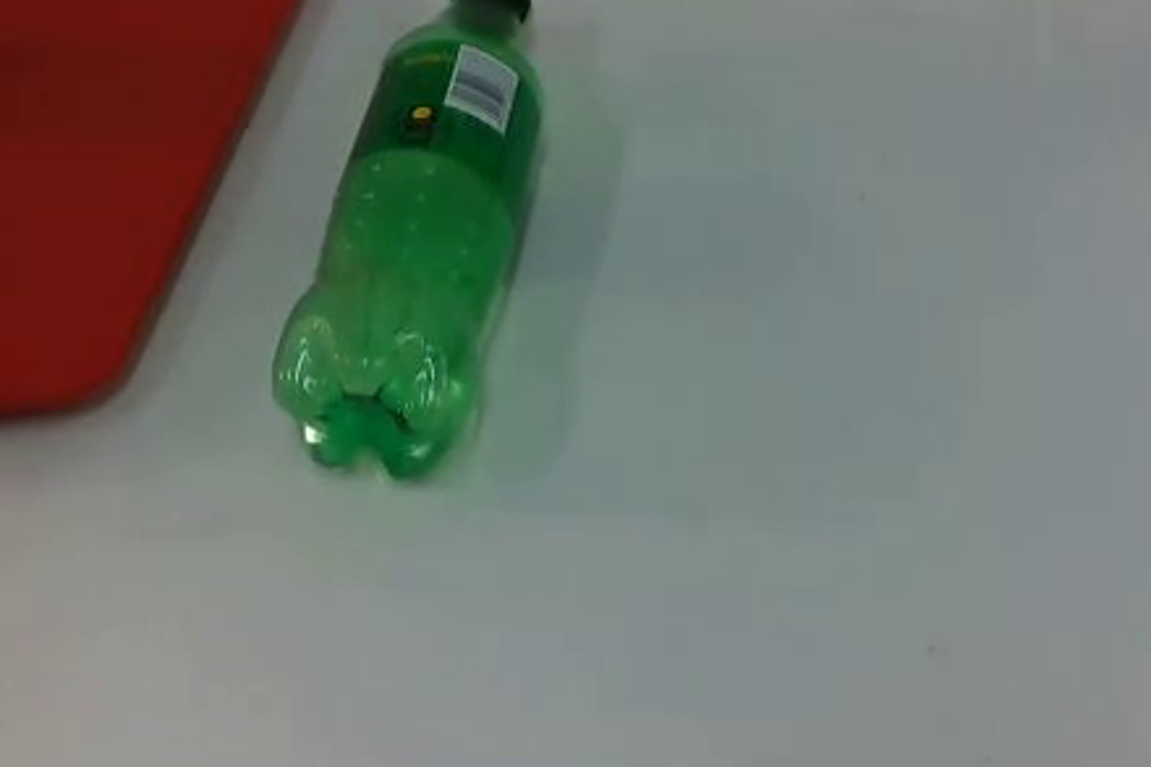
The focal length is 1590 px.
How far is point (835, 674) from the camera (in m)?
0.46
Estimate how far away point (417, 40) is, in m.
0.56
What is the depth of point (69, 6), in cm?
68.0
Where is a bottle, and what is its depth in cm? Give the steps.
Position in the image: (383, 341)
Edge pixels: (337, 188), (520, 235)
Size in pixels = sqrt((520 - 337)^2 + (235 - 188)^2) = 189 px
Real size: about 6.3 cm
Distance from the camera = focal length * real size / size in pixels = 1590 * 6.3 / 189 = 53.0 cm
